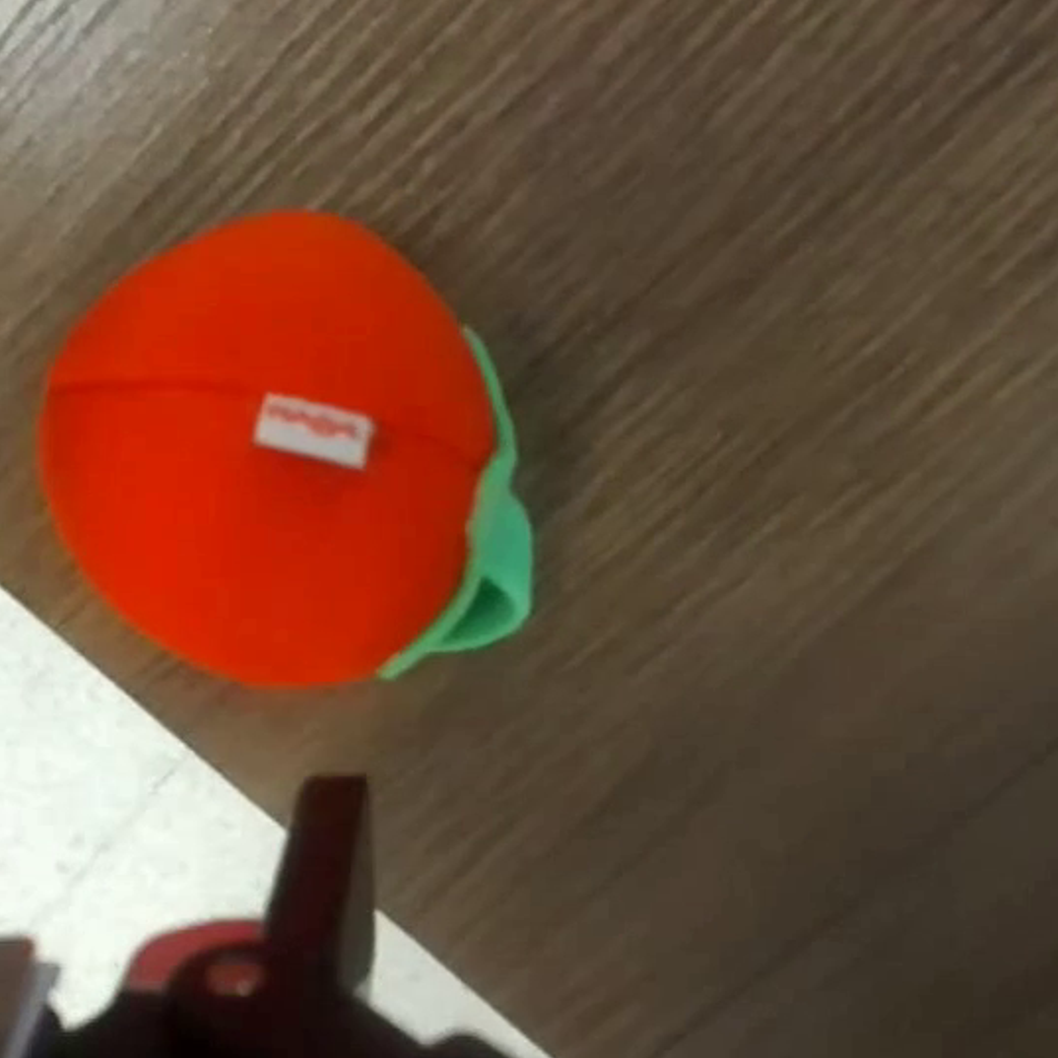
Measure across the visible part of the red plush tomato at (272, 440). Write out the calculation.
Physical size ≈ 5.1 cm
Edge pixels: (203, 232), (353, 681)
Apparent size = √((353 − 203)² + (681 − 232)²) = 473 px
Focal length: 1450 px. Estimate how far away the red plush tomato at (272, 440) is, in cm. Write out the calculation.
Depth = focal length × physical size ÷ apparent size = 1450 × 5.1 ÷ 473 = 15.6 cm
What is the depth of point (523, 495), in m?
0.195
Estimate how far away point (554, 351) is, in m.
0.188
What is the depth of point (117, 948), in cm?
106.6
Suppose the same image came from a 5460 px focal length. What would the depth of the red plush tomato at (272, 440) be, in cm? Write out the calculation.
Depth = focal length × physical size ÷ apparent size = 5460 × 5.1 ÷ 473 = 58.9 cm
